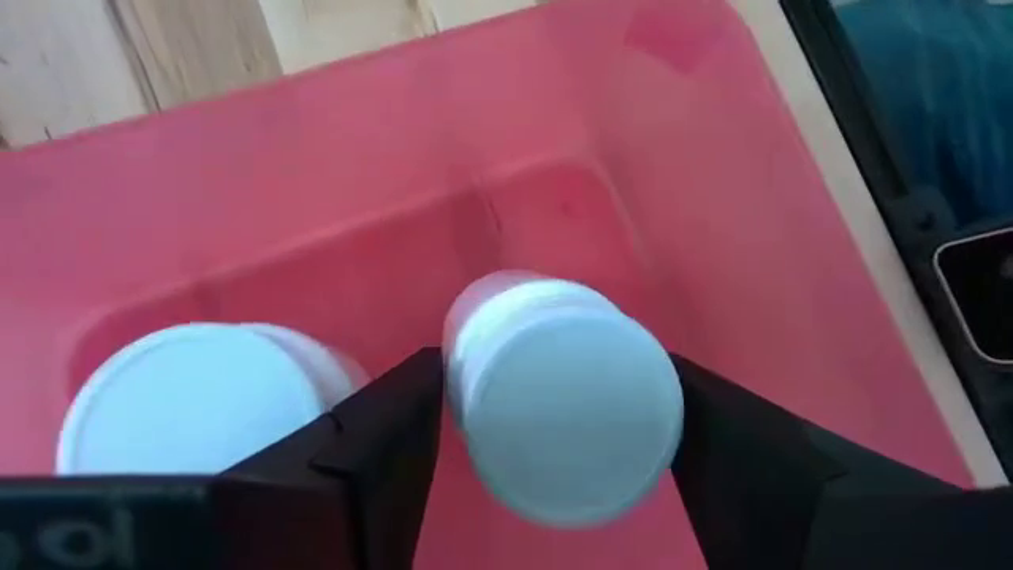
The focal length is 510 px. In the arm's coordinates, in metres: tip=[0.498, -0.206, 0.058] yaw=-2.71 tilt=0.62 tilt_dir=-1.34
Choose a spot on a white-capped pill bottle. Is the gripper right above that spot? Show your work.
White-capped pill bottle: at (557, 398)
Where the gripper would land: (558, 380)
Offset right in the picture ≈ -0.007 m
Offset up in the picture ≈ -0.006 m
Picture right, in the arm's axes = (cos(yaw), sin(yaw)) = (cos(-2.71), sin(-2.71)) = (-0.908, -0.418)
Picture up, in the arm's axes = (-sin(yaw), cos(yaw)) = (0.418, -0.908)
Move = offset right × picture right + offset up × picture up = -0.007 × (-0.908, -0.418) + (-0.006) × (0.418, -0.908) = (0.004, 0.008) m
New position = tip + move = (0.498, -0.206) + (0.004, 0.008) = (0.502, -0.198) m
Distance to move = √(0.004² + 0.008²) = 0.009 m
Lined up (within 0.02 m)? 0.009 < 0.02, so yes
